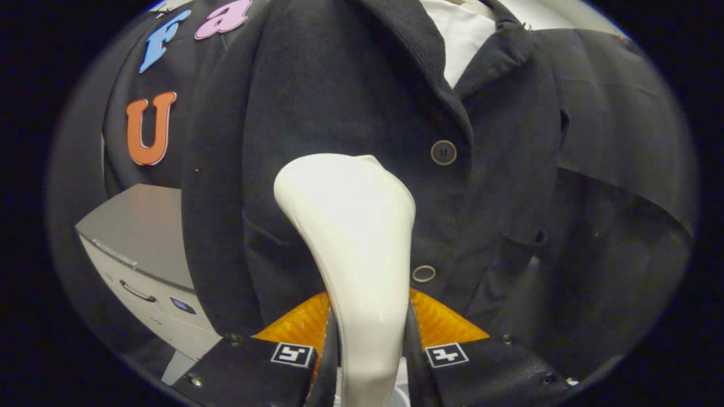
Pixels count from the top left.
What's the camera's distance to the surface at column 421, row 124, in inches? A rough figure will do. about 6 in
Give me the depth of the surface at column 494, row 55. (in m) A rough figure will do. about 0.14 m
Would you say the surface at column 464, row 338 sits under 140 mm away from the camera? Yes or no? yes
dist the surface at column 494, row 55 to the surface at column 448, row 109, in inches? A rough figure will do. about 5 in
